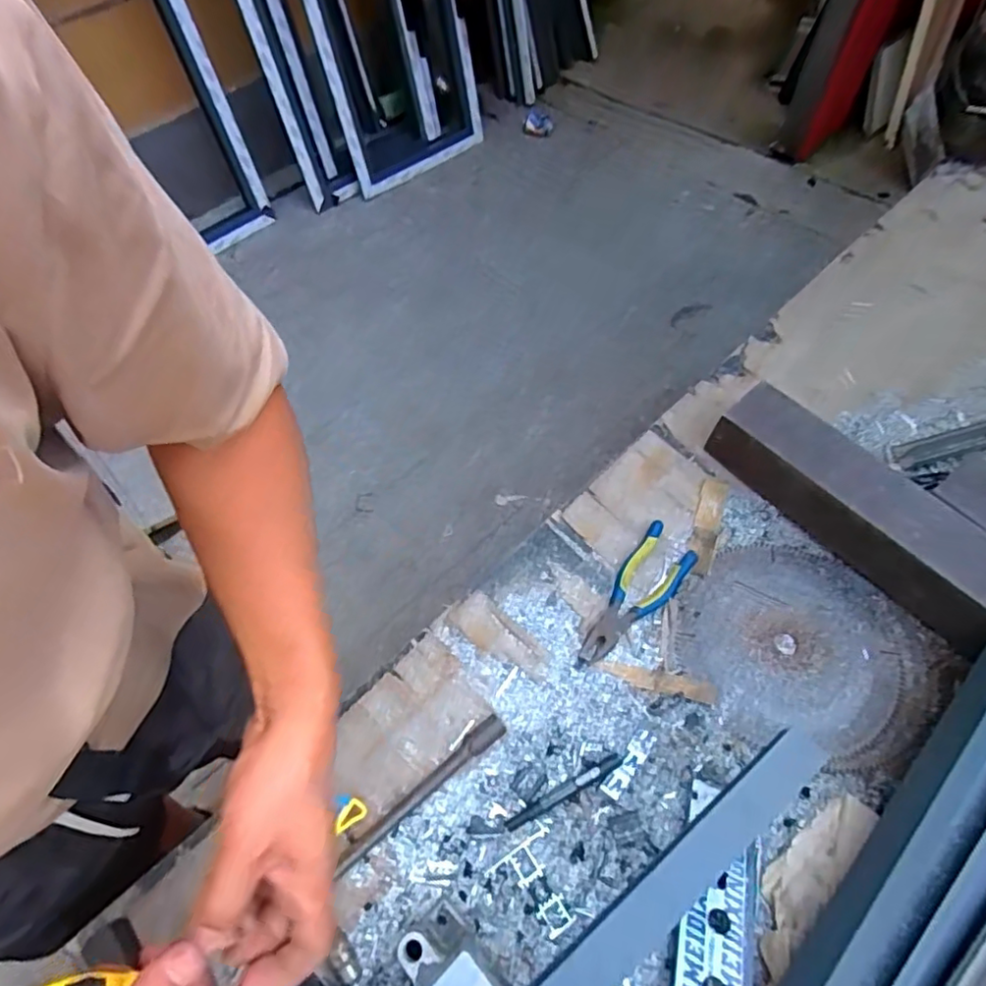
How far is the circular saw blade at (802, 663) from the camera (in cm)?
68.9
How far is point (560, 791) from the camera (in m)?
0.60
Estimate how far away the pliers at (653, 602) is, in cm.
70.5
